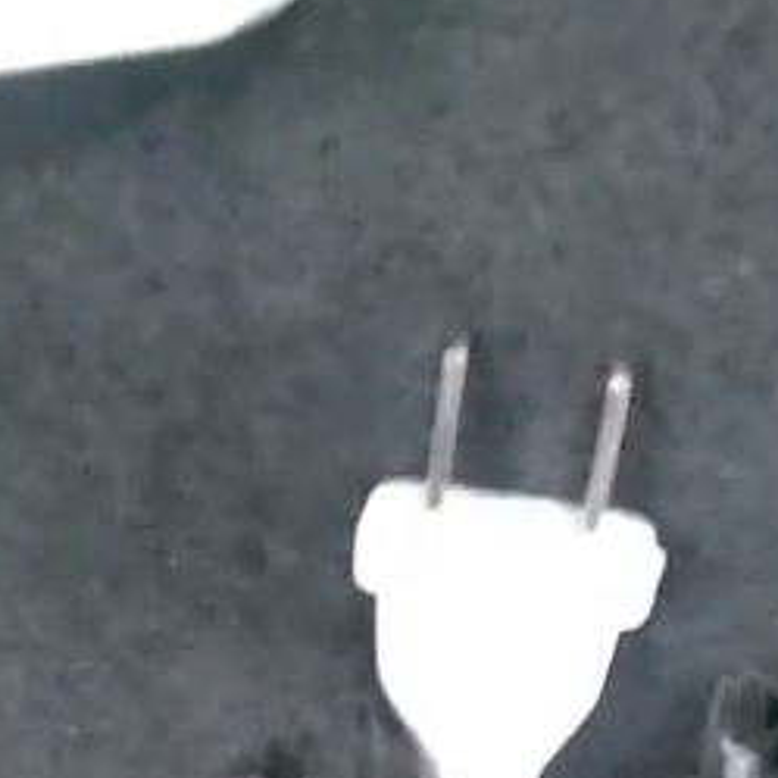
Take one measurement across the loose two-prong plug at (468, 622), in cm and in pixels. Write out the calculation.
True size ~ 2.3 cm
Edges: (354, 568), (602, 686)
Size in pixels = sqrt((602 - 354)**2 + (686 - 568)**2) = 275 px
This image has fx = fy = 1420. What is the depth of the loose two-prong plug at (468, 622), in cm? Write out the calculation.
Distance = focal length * true size / size in pixels = 1420 * 2.3 / 275 = 11.9 cm
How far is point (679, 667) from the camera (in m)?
0.127
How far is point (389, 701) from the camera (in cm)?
13.3
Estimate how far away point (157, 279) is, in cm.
11.4
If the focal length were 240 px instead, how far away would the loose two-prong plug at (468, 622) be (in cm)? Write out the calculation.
Distance = focal length * true size / size in pixels = 240 * 2.3 / 275 = 2.0 cm
